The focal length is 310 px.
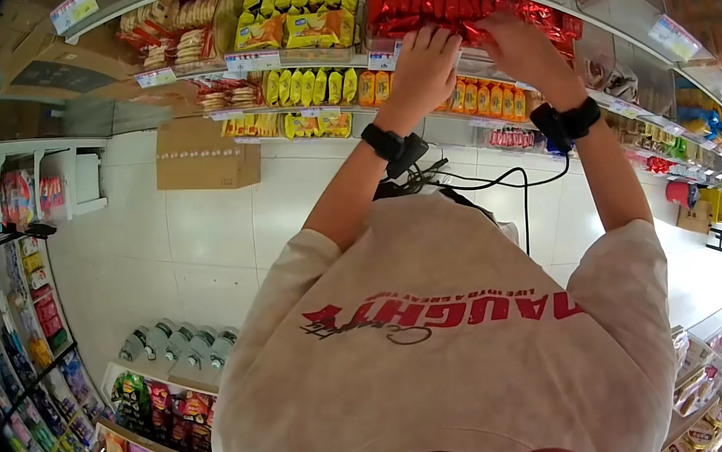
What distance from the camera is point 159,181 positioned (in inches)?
49.13

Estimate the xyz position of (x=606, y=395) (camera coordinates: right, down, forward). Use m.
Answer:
(0.175, 0.133, 0.145)

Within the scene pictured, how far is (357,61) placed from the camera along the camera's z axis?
20.75 inches

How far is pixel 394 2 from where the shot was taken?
396mm

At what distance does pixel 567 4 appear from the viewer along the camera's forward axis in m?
0.24

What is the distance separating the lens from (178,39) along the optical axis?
0.45 m

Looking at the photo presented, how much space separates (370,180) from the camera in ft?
1.34

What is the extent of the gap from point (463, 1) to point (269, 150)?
48.90 inches

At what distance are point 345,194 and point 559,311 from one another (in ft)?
0.95

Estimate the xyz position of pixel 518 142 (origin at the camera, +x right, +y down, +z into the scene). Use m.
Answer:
(0.623, -0.334, 1.067)

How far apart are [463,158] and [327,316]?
1.38 meters

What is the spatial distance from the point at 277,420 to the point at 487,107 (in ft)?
2.71

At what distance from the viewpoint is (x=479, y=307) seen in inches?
10.56

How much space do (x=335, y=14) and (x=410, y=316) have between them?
49.6cm

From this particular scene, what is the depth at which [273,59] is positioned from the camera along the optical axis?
455mm

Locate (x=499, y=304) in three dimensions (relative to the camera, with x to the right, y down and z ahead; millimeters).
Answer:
(130, 76, 262)

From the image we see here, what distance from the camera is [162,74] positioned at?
1.475 feet
